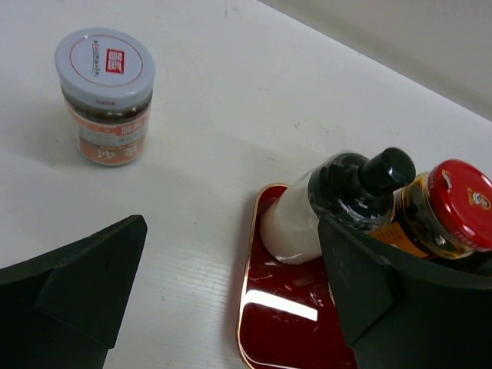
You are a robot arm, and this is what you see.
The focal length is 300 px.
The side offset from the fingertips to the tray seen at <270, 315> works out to 31 millimeters to the right.
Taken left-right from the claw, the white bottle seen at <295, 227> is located 48 millimeters to the right.
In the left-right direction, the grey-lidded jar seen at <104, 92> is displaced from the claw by 80 millimeters to the left.
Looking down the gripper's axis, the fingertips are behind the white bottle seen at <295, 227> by 43 millimeters.
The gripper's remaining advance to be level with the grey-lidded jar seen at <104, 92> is 83 millimeters.
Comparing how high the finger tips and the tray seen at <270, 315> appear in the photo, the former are higher.
